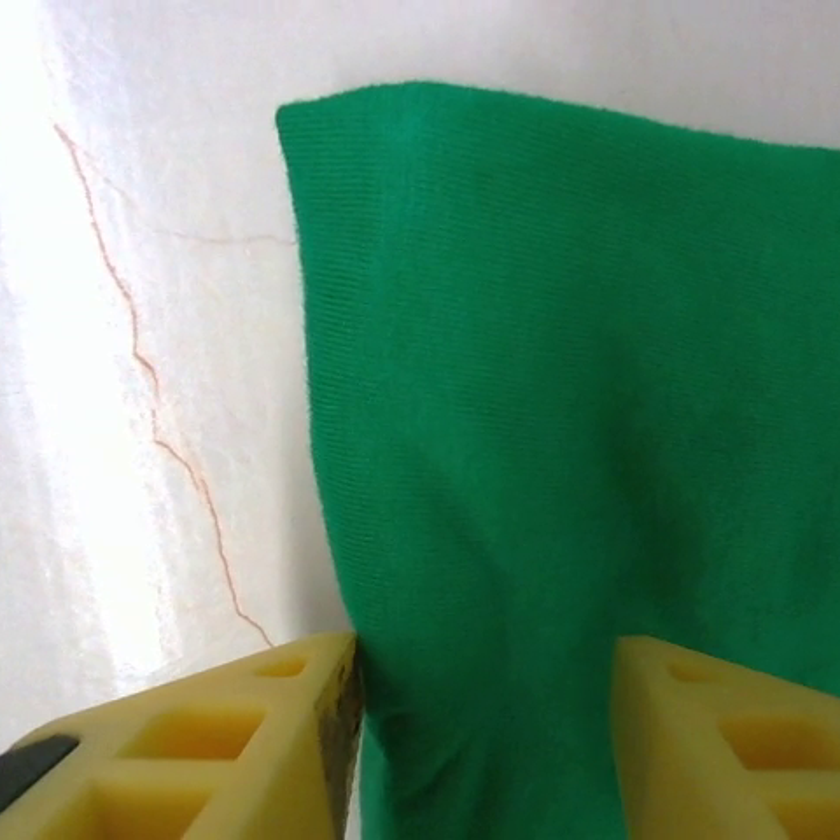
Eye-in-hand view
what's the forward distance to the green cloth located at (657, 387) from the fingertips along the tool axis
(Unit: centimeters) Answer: The green cloth located at (657, 387) is 3.4 cm ahead.
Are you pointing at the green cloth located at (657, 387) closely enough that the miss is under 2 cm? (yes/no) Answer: No.
